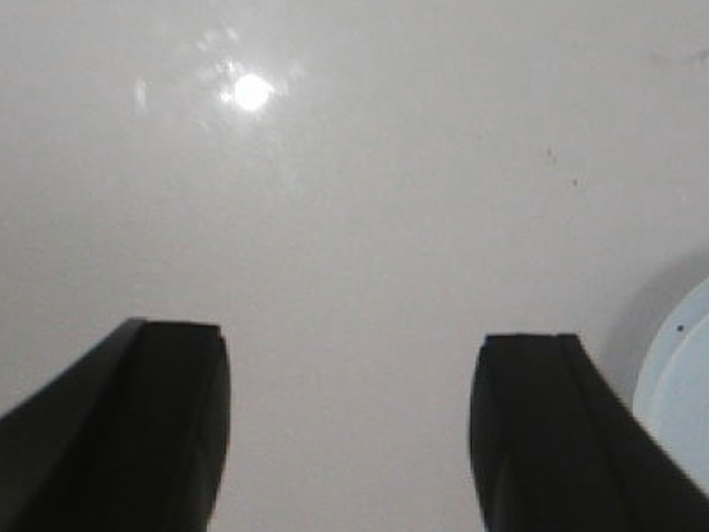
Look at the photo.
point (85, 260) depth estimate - 17 inches
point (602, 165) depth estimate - 16 inches
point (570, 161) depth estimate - 16 inches
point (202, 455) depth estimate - 4 inches
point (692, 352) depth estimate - 16 inches
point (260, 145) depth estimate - 17 inches
